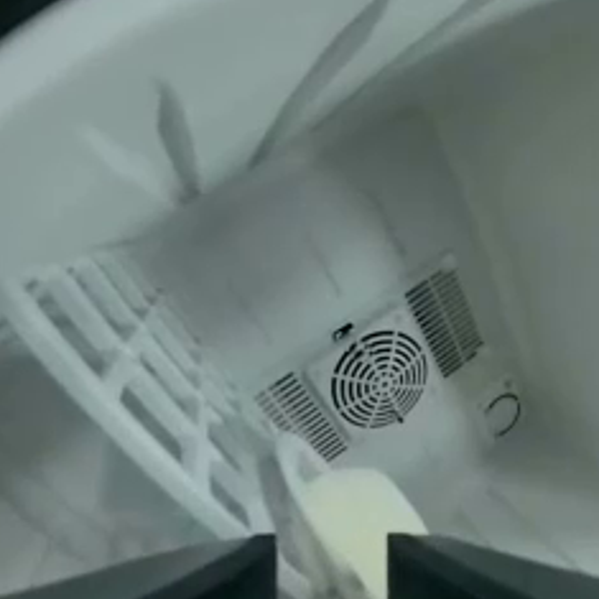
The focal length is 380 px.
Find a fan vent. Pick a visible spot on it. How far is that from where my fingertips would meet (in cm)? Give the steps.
Where the fingertips would meet: at (369, 521), depth ~ 11.0 cm
Fan vent: at (378, 383), depth ~ 28.7 cm
Ahead = object depth - fingertip depth = 28.7 - 11.0 = 17.7 cm
Right of the fingertips ~ 1.8 cm
Down from the fingertips ~ -2.4 cm
Straight-line distance = sqrt(ahead**2 + right**2 + down**2) = sqrt(17.7**2 + 1.8**2 + (-2.4)**2) = 18.0 cm
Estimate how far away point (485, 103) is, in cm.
19.8
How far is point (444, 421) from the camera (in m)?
0.33
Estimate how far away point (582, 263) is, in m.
0.22
